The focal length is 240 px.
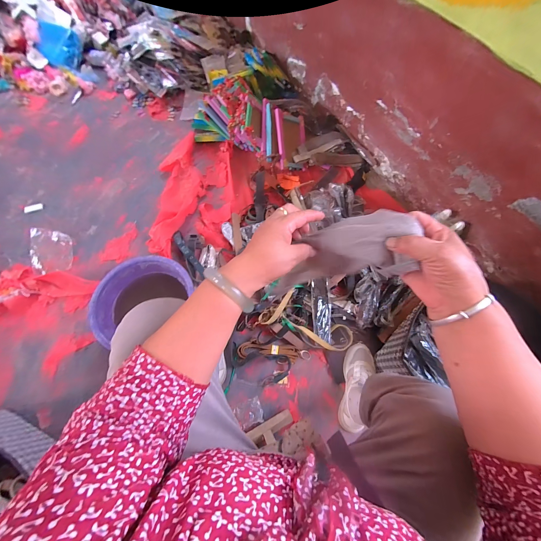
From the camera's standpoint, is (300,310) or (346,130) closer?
(300,310)

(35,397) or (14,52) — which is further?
(14,52)

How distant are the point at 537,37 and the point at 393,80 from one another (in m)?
0.381

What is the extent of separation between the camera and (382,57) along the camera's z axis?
851 millimetres

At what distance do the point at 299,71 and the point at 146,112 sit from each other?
0.777m

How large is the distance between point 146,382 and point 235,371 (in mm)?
553

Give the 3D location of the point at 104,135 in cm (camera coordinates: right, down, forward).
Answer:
(-75.4, -61.2, 110.4)

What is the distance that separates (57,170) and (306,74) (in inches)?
47.20

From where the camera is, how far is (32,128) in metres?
1.113

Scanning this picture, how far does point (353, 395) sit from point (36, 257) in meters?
1.137

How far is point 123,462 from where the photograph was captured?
201 millimetres

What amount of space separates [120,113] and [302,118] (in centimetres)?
86.7

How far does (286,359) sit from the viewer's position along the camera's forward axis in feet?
2.532

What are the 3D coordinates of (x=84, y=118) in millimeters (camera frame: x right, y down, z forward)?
(-881, -718, 1152)

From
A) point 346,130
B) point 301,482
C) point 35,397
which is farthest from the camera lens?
point 346,130

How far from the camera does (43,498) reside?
0.549ft

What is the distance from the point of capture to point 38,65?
3.762 feet

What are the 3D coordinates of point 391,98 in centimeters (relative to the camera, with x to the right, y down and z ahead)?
(44.2, -63.1, 89.1)

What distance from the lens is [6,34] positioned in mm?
1211

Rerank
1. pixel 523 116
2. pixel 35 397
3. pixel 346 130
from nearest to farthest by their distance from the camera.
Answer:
pixel 523 116 < pixel 35 397 < pixel 346 130

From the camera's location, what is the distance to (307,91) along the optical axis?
1214 millimetres

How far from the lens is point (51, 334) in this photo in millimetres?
798

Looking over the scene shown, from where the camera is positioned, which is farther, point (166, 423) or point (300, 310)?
point (300, 310)
